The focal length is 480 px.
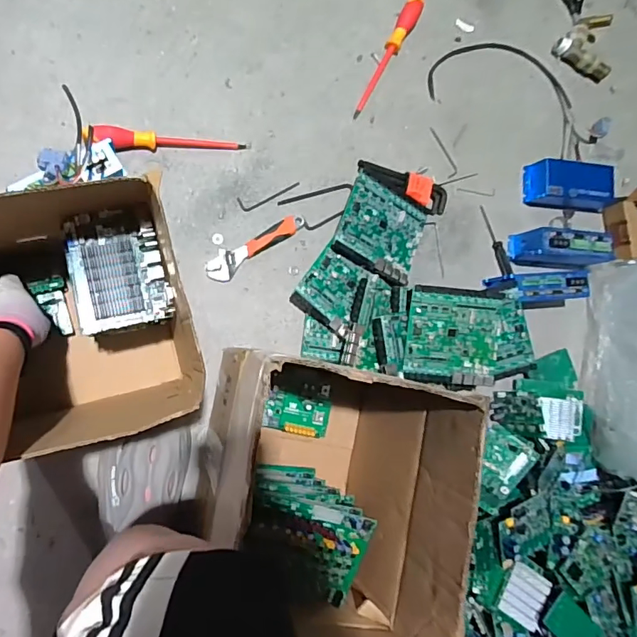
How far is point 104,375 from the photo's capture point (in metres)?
0.692

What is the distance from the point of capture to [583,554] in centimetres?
86.5

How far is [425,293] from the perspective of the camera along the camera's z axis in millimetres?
819

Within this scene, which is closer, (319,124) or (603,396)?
(319,124)

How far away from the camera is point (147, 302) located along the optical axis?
1.874ft

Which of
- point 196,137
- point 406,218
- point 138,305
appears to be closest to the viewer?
point 138,305

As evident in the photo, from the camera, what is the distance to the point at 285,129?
2.674ft

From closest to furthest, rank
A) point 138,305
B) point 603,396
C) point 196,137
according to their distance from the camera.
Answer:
point 138,305
point 196,137
point 603,396

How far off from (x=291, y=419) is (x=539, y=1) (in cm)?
90.7

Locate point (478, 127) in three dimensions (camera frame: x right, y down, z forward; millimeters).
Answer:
(281, -353, 936)

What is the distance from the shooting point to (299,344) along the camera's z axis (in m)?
0.804

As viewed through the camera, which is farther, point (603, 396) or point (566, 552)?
point (603, 396)

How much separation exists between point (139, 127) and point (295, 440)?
0.567 meters

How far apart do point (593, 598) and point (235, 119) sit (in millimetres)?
979

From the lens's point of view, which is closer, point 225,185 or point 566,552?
point 225,185

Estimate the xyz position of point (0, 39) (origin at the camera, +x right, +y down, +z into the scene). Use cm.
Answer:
(-49.5, -43.3, 66.7)

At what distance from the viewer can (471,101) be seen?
928mm

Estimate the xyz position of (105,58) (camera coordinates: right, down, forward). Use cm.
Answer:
(-34.5, -41.7, 71.7)

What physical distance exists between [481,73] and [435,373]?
1.820ft

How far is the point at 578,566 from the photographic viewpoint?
2.817ft

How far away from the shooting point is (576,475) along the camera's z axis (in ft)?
3.114

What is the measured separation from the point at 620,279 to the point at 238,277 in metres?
0.691

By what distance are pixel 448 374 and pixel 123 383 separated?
1.726ft
